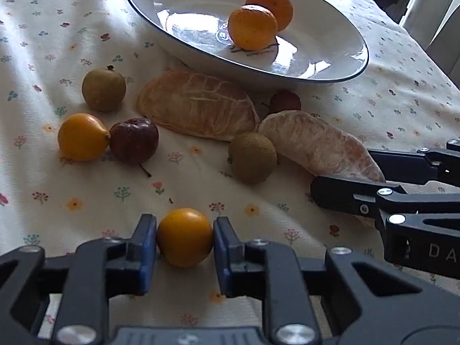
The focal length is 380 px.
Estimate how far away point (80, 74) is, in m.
0.240
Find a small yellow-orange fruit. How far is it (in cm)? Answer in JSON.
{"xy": [184, 236], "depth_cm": 14.1}
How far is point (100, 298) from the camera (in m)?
0.071
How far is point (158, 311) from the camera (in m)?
0.143
